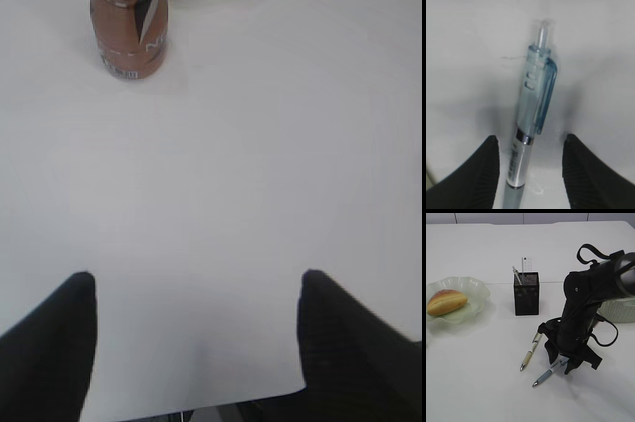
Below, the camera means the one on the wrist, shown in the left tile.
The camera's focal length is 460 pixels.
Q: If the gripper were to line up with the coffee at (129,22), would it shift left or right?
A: Left.
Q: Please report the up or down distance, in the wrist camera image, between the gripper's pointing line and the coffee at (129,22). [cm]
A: Up 6.3 centimeters.
